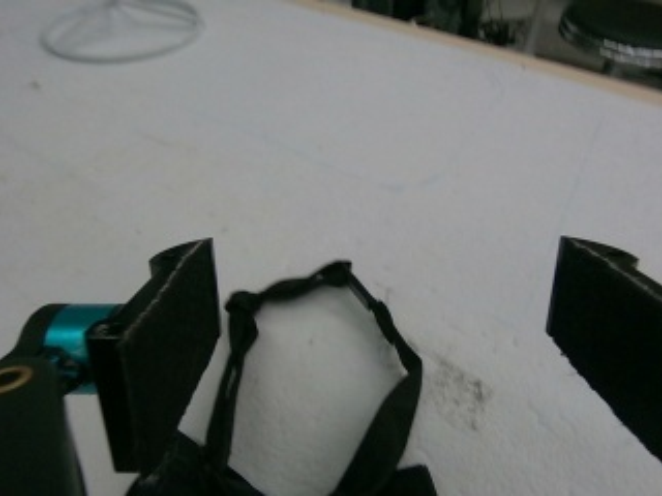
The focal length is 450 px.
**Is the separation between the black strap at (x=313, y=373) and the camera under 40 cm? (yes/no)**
Yes

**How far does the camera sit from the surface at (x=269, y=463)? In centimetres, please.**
15.8

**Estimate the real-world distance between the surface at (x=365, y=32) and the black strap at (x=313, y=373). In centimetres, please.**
34.0

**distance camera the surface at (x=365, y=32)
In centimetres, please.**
41.1

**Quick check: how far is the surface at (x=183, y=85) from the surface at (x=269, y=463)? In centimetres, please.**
28.4

